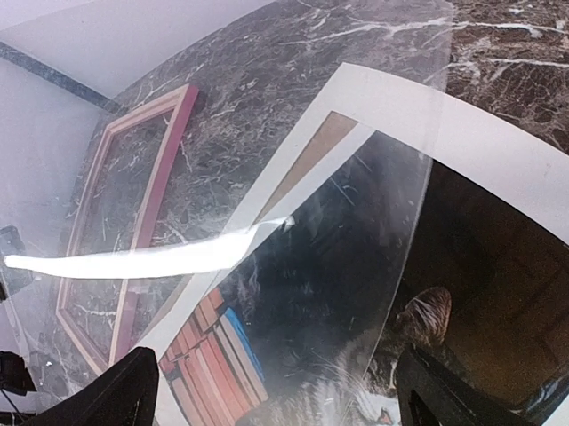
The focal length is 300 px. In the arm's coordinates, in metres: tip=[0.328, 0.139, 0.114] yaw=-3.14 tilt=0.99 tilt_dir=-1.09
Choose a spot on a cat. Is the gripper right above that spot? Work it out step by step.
Cat: pixel (352, 392)
Going straight down, the gripper lands at: (371, 347)
Gap right in the image ≈ -0.013 m
Gap up in the image ≈ -0.030 m
Image right, in the arm's axes = (cos(yaw), sin(yaw)) = (cos(-3.14), sin(-3.14)) = (-1.000, -0.002)
Image up, in the arm's axes = (-sin(yaw), cos(yaw)) = (0.002, -1.000)
Move = gap right × image right + gap up × image up = -0.013 × (-1.000, -0.002) + (-0.030) × (0.002, -1.000) = (0.013, 0.030) m
New position = tip + move = (0.328, 0.139) + (0.013, 0.030) = (0.341, 0.169) m
Distance to move = √(0.013² + 0.030²) = 0.033 m
Lined up (within 0.02 m)? 0.033 ≥ 0.02, so no
